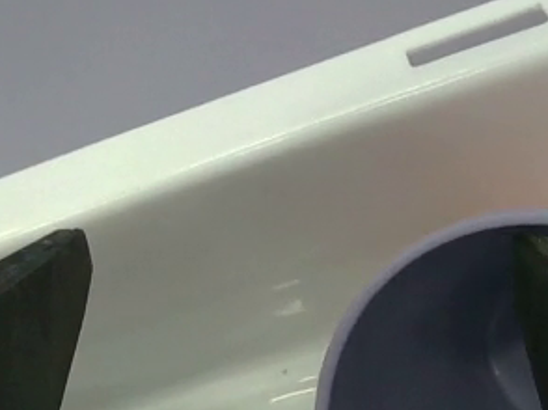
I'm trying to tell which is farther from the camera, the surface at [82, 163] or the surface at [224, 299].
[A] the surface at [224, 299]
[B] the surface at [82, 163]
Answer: [A] the surface at [224, 299]
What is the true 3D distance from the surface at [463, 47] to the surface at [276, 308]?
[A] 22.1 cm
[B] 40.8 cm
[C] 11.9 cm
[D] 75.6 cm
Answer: [C] 11.9 cm
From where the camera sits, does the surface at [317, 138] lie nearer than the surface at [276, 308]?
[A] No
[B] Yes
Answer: [B] Yes
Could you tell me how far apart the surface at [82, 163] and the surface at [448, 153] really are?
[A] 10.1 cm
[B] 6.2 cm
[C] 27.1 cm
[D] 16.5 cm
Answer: [A] 10.1 cm
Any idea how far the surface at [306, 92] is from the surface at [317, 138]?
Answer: 1.3 cm
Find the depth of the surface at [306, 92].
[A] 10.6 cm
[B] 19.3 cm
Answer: [B] 19.3 cm
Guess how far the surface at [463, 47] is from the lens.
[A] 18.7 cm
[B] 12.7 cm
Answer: [A] 18.7 cm
